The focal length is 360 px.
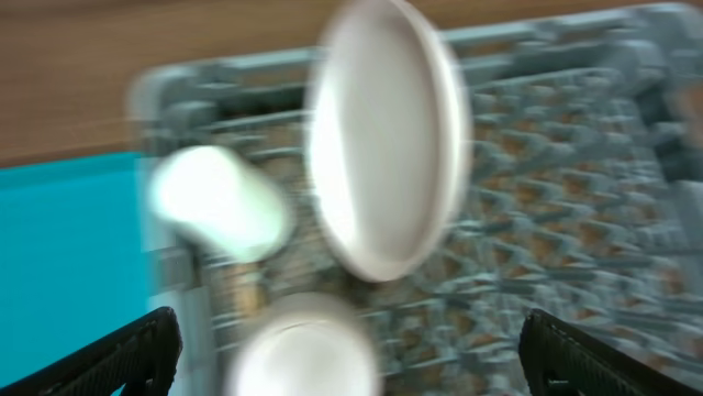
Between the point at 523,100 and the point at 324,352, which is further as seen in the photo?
the point at 523,100

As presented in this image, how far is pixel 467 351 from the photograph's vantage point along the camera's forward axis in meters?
0.321

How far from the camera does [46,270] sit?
1.060 ft

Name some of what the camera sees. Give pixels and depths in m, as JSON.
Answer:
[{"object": "bowl", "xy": [302, 352], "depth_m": 0.237}, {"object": "plate", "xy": [383, 143], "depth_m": 0.237}, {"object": "cup", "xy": [220, 204], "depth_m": 0.238}]

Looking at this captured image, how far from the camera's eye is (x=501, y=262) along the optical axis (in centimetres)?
34.1

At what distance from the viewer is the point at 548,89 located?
1.229ft

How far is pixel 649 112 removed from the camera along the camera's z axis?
1.187ft

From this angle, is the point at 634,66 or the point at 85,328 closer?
the point at 85,328

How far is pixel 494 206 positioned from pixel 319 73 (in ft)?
0.694

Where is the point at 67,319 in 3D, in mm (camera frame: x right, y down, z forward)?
(-251, 110, 316)

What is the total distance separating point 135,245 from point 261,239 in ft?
0.479

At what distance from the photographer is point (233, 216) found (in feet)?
0.804

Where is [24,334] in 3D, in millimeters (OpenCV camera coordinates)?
(-284, 121, 311)

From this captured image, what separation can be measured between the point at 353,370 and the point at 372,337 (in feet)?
0.285

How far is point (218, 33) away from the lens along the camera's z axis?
1.284 feet

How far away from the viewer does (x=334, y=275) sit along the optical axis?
33.2 centimetres

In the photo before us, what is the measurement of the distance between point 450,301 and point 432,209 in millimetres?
177

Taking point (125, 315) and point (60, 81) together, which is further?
point (60, 81)
